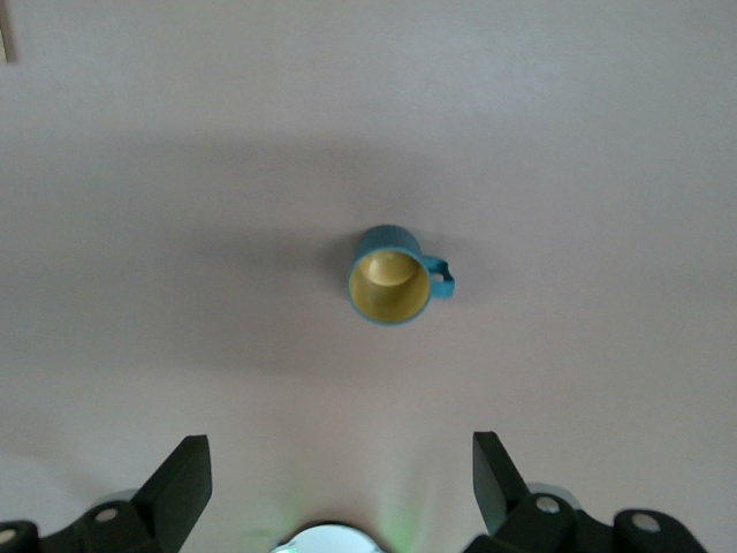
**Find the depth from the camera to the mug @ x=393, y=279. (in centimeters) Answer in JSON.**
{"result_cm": 51.9}

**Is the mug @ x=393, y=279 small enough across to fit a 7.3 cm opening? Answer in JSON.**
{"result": false}

